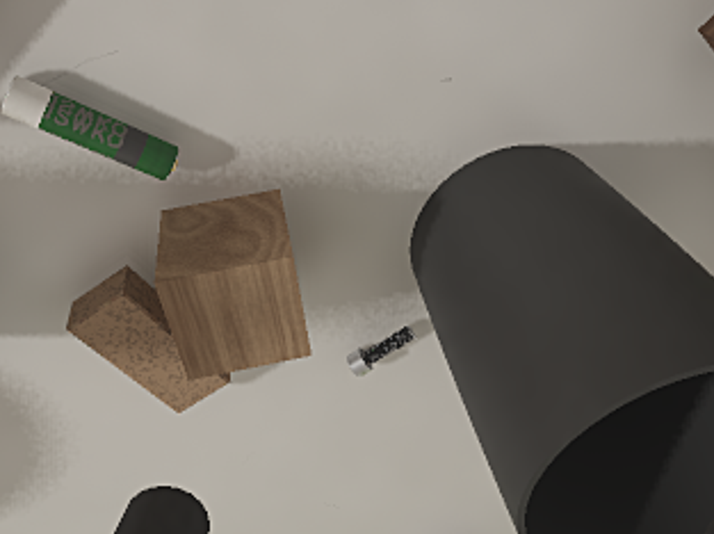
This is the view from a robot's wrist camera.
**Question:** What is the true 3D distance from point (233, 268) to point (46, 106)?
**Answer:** 0.06 m

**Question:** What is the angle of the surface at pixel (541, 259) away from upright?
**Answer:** 1 deg

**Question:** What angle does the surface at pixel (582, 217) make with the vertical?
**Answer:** 1 deg

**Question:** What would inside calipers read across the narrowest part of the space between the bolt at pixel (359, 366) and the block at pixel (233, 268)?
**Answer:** 0.04 m

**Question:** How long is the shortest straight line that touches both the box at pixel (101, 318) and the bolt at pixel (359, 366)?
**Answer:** 0.04 m

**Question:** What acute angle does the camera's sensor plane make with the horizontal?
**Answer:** 38 deg

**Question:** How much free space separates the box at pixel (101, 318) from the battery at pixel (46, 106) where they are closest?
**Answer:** 0.04 m

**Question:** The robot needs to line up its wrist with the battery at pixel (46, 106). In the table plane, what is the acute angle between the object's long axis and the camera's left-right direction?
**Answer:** 33 deg

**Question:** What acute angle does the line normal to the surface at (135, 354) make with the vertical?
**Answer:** 0 deg

